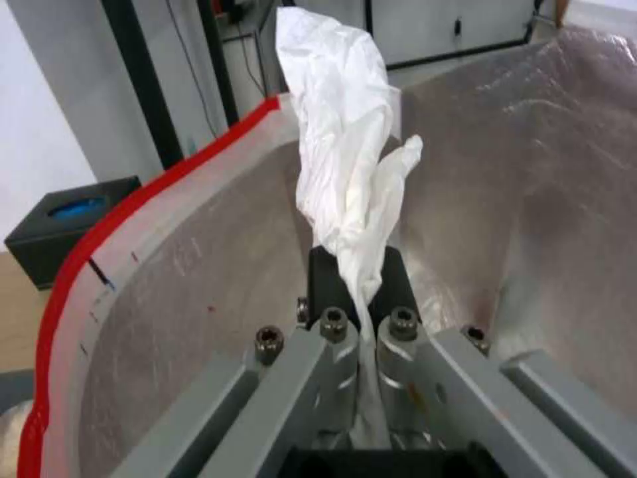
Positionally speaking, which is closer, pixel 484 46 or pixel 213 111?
pixel 213 111

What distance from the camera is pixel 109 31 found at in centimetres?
71.0

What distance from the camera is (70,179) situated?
0.65m

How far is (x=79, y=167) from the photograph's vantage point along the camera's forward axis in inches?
25.19

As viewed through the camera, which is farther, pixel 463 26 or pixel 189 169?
pixel 463 26

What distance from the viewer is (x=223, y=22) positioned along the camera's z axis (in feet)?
5.21

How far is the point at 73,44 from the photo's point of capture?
616mm

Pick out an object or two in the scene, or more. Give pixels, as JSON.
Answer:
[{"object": "tissue wad", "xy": [348, 180]}]

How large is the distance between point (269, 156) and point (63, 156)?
625mm

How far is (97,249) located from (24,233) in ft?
1.91

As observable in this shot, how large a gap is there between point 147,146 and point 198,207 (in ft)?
2.45

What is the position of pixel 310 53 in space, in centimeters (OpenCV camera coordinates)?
(-0.4, -6.4, 14.6)

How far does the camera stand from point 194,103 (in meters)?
1.07

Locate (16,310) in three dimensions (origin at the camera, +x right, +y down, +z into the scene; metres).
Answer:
(-0.568, 0.097, 0.602)

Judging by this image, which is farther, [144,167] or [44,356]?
[144,167]

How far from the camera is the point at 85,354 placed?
0.16 meters

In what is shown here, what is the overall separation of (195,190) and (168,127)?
0.64m

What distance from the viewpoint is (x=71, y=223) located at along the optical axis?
22.80 inches
